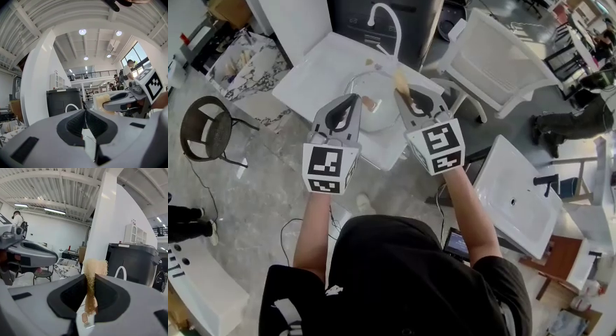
Can you see whether pixel x=132, y=230 or pixel x=146, y=250 is farther from the camera? Answer in a sentence. Answer: Between pixel x=132, y=230 and pixel x=146, y=250, the more distant from the lens is pixel x=132, y=230.
Kindly provide the distance between pixel x=131, y=272 and pixel x=146, y=250. Answer in a sentence. Answer: In the real scene, pixel x=131, y=272 and pixel x=146, y=250 are separated by 259 millimeters, point to point.
What distance is pixel x=126, y=247 from the camera at? Answer in a sentence. Answer: The depth at pixel x=126, y=247 is 548 millimeters.
From the camera's point of view, is pixel x=137, y=252 or pixel x=117, y=203 farther away? Answer in a sentence. Answer: As for pixel x=117, y=203 and pixel x=137, y=252, the farther away is pixel x=117, y=203.
what is distance between pixel x=117, y=203 and pixel x=126, y=247
Answer in a sentence. Answer: The segment joining pixel x=117, y=203 and pixel x=126, y=247 has a length of 2089 millimeters.
